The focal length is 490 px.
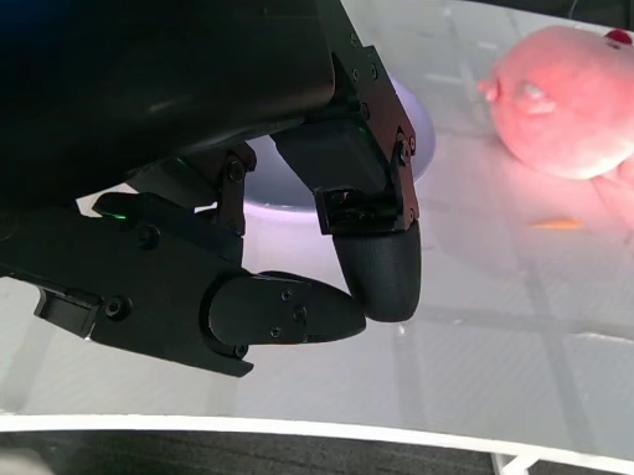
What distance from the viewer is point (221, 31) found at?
7.0cm

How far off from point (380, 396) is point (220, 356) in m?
0.145

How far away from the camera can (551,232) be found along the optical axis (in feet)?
1.087

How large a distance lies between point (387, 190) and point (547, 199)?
281mm

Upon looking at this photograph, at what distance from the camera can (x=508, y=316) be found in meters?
0.276

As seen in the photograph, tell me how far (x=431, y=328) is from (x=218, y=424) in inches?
4.67

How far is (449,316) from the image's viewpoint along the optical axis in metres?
0.270

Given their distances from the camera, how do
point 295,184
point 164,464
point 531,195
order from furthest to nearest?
point 164,464
point 531,195
point 295,184

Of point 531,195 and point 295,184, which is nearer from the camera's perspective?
point 295,184

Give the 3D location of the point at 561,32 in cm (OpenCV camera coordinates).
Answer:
(16.8, -14.1, 32.6)

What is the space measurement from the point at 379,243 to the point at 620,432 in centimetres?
19.9

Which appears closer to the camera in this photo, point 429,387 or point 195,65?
point 195,65

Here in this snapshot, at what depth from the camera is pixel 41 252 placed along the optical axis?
0.080 metres

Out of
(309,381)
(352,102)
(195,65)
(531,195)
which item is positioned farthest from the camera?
(531,195)

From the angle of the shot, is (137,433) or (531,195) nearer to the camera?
(531,195)

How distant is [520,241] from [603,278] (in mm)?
57

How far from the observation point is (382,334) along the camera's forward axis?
0.839 ft

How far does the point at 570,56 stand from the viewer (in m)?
0.314

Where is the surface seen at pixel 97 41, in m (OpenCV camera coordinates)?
(-0.027, -0.024, 0.062)

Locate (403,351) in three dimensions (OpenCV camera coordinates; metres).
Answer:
(0.045, 0.059, 0.251)

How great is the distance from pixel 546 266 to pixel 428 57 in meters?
0.263

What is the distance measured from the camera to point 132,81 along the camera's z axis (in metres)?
0.064

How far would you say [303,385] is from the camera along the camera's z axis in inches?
9.08
